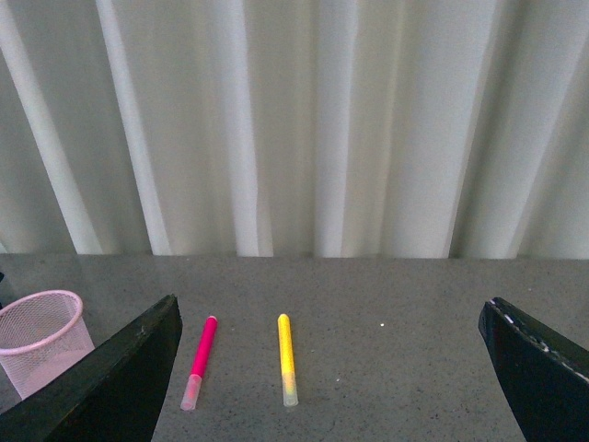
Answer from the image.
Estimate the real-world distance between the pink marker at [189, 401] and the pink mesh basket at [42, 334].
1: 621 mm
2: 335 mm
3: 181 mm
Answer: 3
